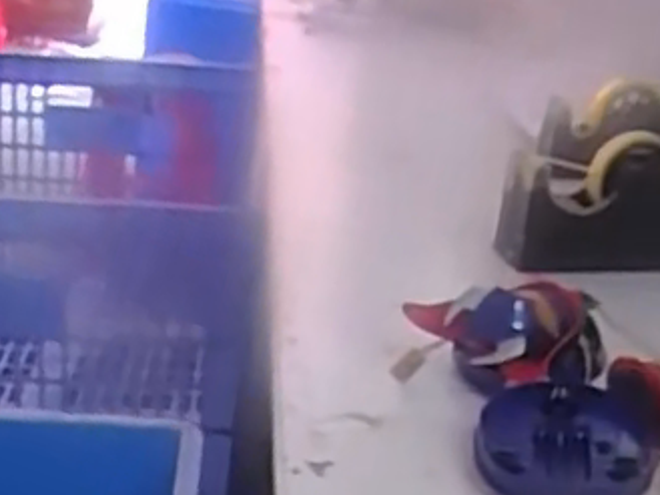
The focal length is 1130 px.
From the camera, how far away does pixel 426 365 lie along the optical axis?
0.792 meters

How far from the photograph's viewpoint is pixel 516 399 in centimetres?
74.4

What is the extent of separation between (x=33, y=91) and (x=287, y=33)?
0.573 meters

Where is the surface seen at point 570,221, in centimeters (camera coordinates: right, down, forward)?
(21.8, -2.4, 102.3)

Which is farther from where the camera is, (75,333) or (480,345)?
(75,333)

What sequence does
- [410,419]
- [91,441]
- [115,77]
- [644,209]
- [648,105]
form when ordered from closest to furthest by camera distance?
[410,419] < [91,441] < [644,209] < [648,105] < [115,77]

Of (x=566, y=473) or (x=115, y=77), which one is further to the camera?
(x=115, y=77)

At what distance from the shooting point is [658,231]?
101.6 cm

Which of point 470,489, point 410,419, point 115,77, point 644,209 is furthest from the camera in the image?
point 115,77

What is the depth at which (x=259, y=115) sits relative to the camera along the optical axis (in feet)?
6.882

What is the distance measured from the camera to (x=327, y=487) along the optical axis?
2.194 ft

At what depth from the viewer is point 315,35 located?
85.52 inches

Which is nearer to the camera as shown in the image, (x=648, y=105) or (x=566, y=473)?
(x=566, y=473)

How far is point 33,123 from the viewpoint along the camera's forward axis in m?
1.884

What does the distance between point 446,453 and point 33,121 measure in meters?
1.350

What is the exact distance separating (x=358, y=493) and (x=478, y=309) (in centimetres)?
17.6

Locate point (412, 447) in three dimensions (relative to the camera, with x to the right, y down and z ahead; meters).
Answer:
(0.052, 0.126, 0.709)

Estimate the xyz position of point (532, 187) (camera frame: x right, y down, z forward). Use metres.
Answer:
(0.176, -0.052, 0.984)

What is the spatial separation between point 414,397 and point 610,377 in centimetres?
13.4

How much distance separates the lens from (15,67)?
6.002ft

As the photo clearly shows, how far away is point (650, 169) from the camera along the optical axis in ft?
3.253

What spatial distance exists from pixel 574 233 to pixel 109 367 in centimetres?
59.2

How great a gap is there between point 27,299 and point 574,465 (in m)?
0.824
